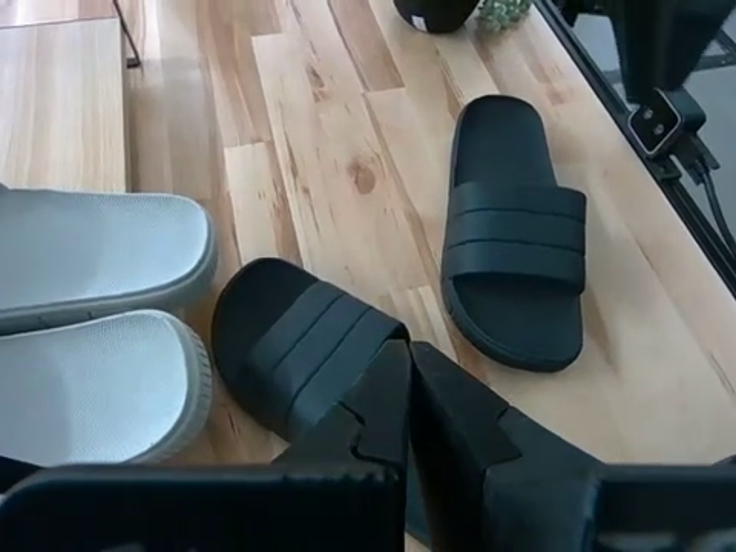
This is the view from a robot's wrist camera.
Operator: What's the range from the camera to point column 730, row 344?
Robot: 36.2cm
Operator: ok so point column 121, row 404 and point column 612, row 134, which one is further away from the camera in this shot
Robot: point column 612, row 134
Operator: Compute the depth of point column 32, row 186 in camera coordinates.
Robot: 34.4cm
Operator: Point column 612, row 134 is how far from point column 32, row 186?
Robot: 48.3cm
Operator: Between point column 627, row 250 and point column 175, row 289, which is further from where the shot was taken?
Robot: point column 627, row 250
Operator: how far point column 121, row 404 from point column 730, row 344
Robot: 40.8cm
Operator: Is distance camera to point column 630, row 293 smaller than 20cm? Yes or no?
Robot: no
